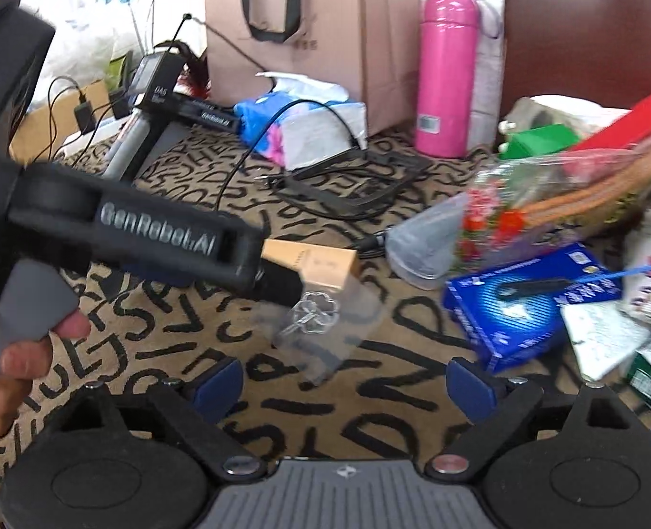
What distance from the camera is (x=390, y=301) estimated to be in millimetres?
209

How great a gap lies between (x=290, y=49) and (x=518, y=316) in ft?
1.420

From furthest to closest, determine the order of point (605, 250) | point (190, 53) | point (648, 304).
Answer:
point (190, 53), point (605, 250), point (648, 304)

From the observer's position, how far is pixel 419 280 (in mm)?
211

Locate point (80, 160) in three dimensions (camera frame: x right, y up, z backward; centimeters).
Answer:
(-49.8, 21.2, -57.1)

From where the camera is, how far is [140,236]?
9.1 centimetres

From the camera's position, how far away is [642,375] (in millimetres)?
125

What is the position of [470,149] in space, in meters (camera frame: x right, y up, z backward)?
(0.173, 0.139, -0.387)

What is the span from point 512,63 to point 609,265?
25.5cm

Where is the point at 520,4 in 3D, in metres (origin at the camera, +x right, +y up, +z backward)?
(0.206, 0.288, -0.265)

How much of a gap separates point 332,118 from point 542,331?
28.5cm

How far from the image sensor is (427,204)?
28.7cm

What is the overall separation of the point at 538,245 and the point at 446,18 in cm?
28.6

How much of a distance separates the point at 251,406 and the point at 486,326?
0.125 meters

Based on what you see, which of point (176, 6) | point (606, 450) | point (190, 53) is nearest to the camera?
point (606, 450)

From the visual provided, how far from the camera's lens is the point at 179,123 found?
0.426 meters

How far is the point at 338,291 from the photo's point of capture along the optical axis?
194 mm

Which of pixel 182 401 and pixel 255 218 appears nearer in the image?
pixel 182 401

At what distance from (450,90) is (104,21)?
109.3cm

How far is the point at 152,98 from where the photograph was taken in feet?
1.191

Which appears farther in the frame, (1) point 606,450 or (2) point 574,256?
(2) point 574,256

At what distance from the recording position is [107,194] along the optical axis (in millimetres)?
86

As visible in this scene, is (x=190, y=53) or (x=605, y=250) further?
(x=190, y=53)
